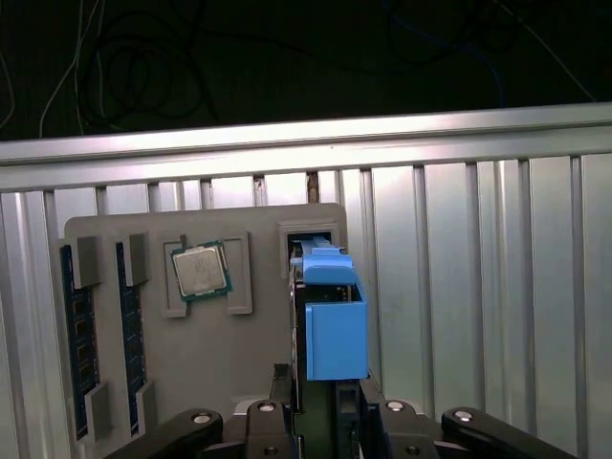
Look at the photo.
Q1. Is the spot at column 428, row 59 in excess of 3000 millimetres from the lens?
A1. Nope.

Q2. Tell me the depth offset from the spot at column 595, row 331 to the spot at column 155, row 81. Measure in millimetres.
A2. 810

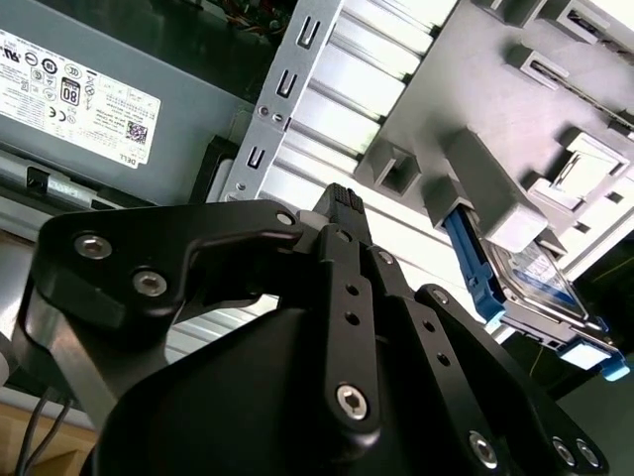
Q3. Is the spot at column 340, row 370 in excess of 170 millimetres from the lens?
A3. Nope.

Q4. Tell me the depth offset from the spot at column 271, row 226 to the spot at column 526, row 182. Measure in millimetres.
A4. 252

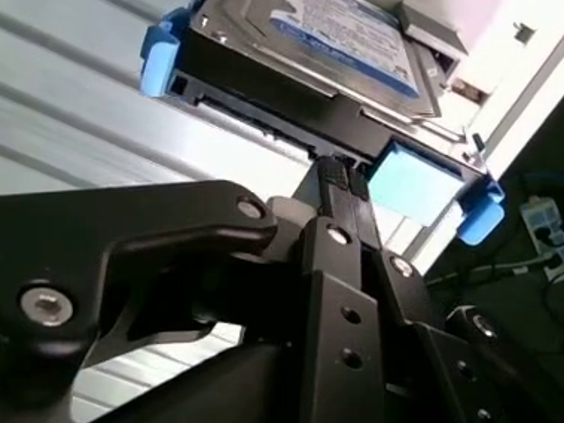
Q5. Is the spot at column 88, row 185 in excess of 520 millimetres from the lens?
A5. Nope.

Q6. Tell me the depth offset from the spot at column 308, row 125 to the spot at column 20, row 118. Measure in millimetres.
A6. 176

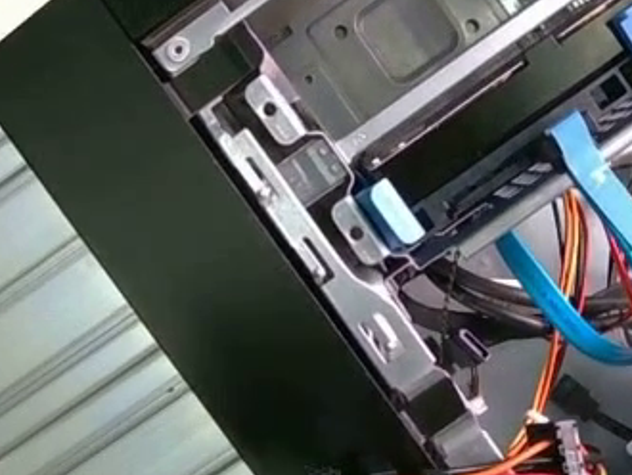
Q7. Is the spot at column 347, row 64 in excess of 600 millimetres from the lens?
A7. Nope.

Q8. Tell me the depth offset from the spot at column 424, row 110 to the spot at column 173, row 447. Measure in millimetres.
A8. 170

